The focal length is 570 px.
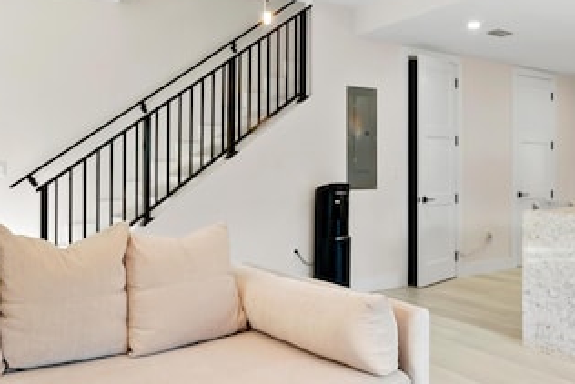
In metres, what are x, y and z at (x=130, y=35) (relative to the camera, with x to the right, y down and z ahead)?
(-1.44, -1.46, 5.41)

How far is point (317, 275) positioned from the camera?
525cm

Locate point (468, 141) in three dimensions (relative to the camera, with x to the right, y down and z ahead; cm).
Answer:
(209, -59, 636)

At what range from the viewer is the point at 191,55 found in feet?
18.9

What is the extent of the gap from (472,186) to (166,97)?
349cm

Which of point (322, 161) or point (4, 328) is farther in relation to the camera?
point (322, 161)

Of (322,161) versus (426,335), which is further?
(322,161)

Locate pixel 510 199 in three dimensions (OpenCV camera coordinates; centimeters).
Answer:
(276, 9, 681)

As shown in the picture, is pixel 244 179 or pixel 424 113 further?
pixel 424 113

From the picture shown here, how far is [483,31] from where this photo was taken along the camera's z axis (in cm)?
511

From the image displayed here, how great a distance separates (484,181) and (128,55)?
4113 millimetres

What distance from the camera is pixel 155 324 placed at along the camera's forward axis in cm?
254

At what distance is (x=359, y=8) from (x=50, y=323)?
4.11m

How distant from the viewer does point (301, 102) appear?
204 inches

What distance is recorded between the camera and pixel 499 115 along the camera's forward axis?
6650 millimetres

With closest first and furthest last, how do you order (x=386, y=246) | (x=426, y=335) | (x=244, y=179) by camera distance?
(x=426, y=335) → (x=244, y=179) → (x=386, y=246)

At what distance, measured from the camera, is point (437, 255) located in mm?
6030

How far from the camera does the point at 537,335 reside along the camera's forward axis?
381cm

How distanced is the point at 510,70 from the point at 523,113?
58 centimetres

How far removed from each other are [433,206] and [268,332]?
376 cm

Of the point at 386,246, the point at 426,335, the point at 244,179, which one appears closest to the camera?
the point at 426,335

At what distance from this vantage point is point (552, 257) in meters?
3.70

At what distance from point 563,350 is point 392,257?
2307mm
